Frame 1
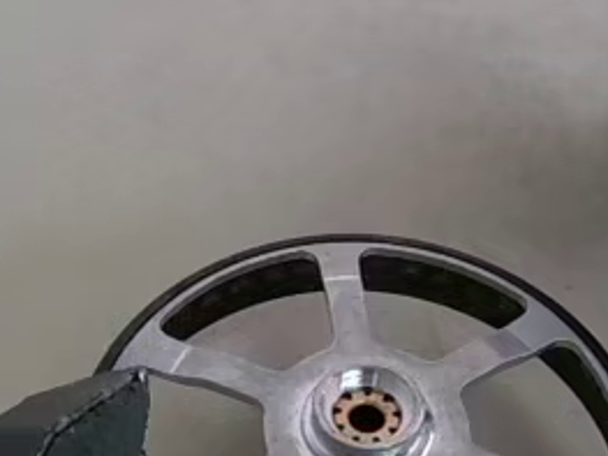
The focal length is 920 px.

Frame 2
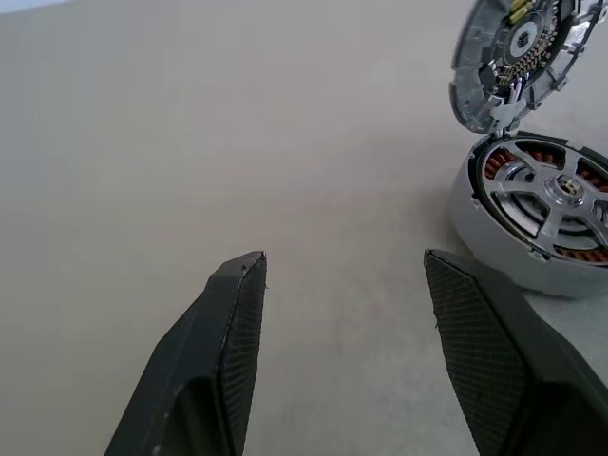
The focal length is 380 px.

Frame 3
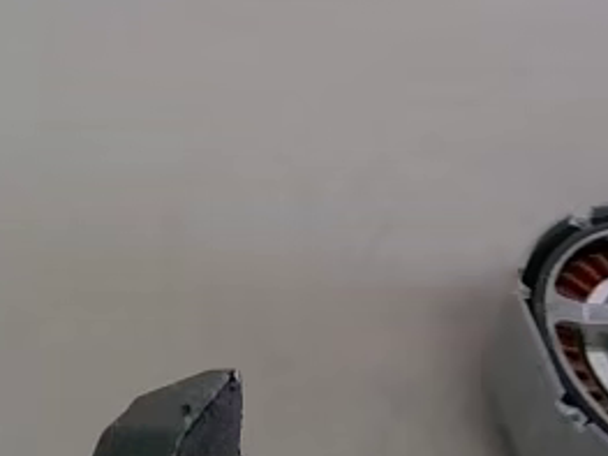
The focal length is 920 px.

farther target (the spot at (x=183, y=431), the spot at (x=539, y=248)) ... spot at (x=539, y=248)
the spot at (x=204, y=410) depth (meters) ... 0.087
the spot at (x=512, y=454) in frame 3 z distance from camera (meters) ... 0.210
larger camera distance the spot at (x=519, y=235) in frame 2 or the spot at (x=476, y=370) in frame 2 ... spot at (x=519, y=235) in frame 2
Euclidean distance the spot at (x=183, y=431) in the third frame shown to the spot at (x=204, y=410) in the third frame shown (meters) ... 0.008
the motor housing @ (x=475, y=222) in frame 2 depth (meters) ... 0.192
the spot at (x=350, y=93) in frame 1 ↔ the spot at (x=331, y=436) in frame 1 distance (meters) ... 0.133
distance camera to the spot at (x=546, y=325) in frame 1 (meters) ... 0.134
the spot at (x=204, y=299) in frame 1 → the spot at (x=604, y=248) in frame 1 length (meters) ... 0.101
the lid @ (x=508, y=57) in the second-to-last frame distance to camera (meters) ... 0.175
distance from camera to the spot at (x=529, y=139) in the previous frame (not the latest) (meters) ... 0.212
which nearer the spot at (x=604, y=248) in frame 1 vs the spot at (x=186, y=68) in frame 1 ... spot at (x=604, y=248) in frame 1
